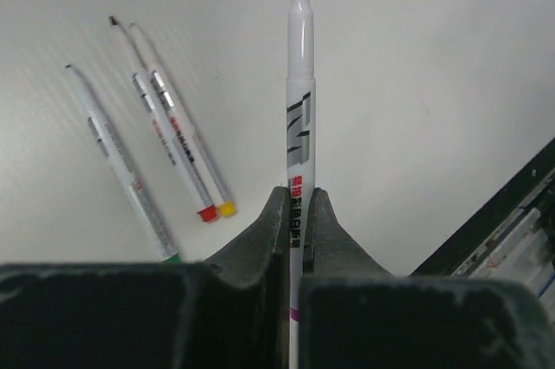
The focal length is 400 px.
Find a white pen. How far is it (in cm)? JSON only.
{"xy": [179, 154], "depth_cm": 23.4}
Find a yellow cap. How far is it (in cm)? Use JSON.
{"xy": [226, 210], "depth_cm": 24.0}
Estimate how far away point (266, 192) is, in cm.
26.0
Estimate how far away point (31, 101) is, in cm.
21.3
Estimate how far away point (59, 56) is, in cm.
22.1
